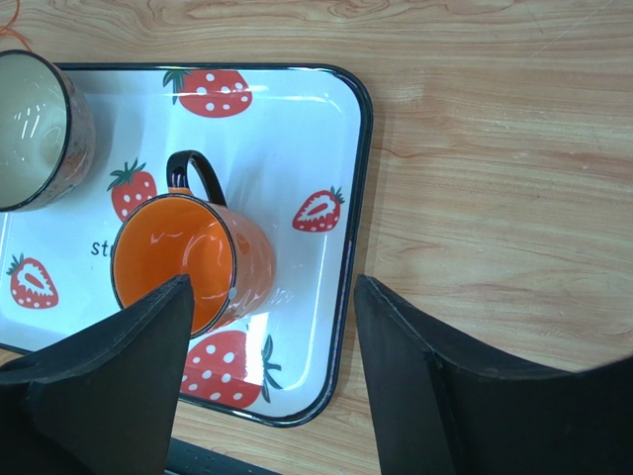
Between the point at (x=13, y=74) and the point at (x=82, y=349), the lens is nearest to the point at (x=82, y=349).
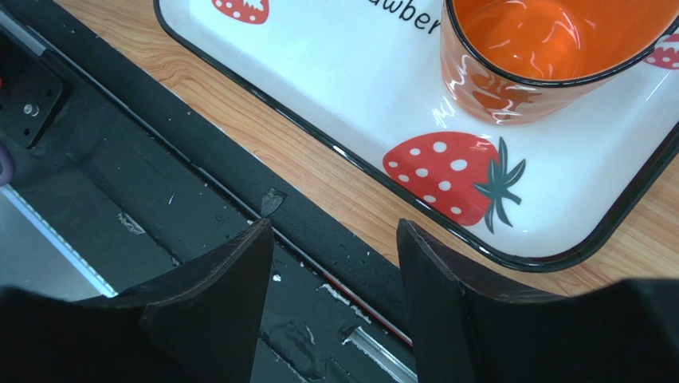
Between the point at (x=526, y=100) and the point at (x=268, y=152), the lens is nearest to the point at (x=526, y=100).
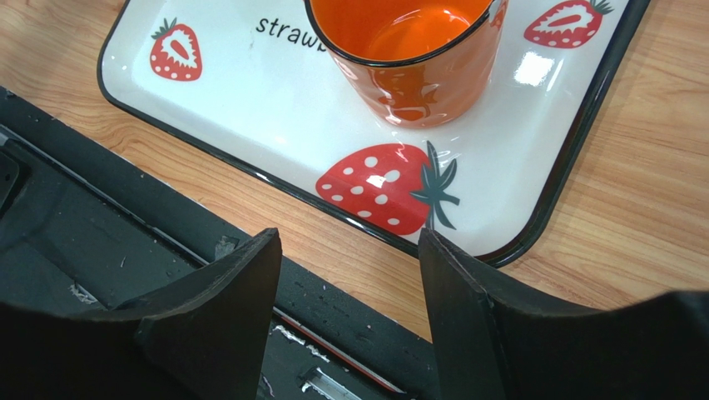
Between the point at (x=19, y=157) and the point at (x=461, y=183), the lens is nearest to the point at (x=461, y=183).
